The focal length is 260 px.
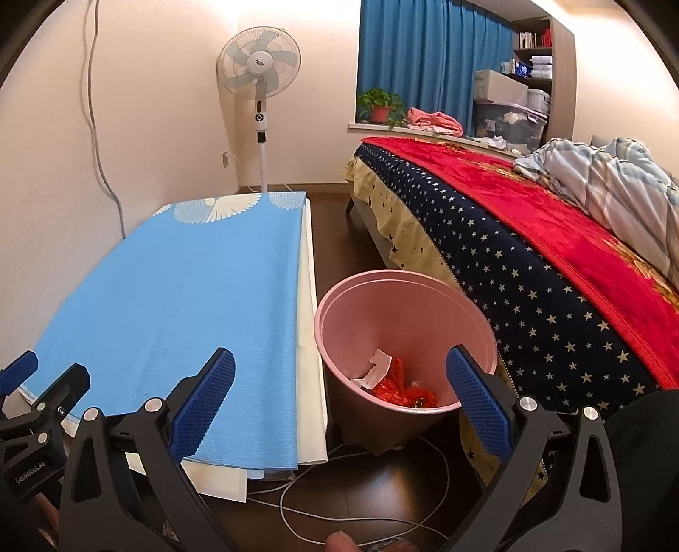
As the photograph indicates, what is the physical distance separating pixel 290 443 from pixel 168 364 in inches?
6.62

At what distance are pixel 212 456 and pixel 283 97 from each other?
171.6cm

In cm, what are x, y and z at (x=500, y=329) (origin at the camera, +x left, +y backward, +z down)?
(-21.6, -29.7, 6.8)

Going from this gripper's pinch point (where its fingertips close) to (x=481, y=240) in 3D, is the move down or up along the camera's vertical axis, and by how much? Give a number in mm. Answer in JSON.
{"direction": "up", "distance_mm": 92}

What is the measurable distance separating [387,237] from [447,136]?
1.364m

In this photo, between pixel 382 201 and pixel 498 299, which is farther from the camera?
pixel 382 201

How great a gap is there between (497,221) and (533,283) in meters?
0.122

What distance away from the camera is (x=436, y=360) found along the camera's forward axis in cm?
41.3

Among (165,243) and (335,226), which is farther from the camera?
(335,226)

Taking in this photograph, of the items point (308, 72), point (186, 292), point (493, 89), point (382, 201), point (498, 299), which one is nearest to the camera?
point (498, 299)

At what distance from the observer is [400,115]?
171.2cm

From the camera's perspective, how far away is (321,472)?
1.298 ft

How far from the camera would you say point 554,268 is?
0.719ft

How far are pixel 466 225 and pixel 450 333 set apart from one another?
0.569ft

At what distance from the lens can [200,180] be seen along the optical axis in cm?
96.5

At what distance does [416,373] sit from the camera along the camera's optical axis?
0.450 m

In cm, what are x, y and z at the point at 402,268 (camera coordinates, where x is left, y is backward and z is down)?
(-15.2, -60.9, -2.5)

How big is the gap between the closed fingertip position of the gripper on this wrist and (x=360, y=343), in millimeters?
348

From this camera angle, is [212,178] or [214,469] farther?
[212,178]

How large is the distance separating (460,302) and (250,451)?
0.349 m

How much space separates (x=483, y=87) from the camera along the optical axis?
63.77 inches

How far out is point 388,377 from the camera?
449mm

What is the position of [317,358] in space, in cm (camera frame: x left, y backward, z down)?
(2.3, -26.8, 8.5)

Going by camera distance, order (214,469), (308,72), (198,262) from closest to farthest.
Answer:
(214,469) → (198,262) → (308,72)

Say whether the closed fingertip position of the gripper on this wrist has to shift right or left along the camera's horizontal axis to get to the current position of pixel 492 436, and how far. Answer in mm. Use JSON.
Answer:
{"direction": "right", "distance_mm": 48}

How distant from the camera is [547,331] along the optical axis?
21.3 centimetres

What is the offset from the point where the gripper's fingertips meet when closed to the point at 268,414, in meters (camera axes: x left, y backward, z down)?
(0.065, -0.077, 0.086)
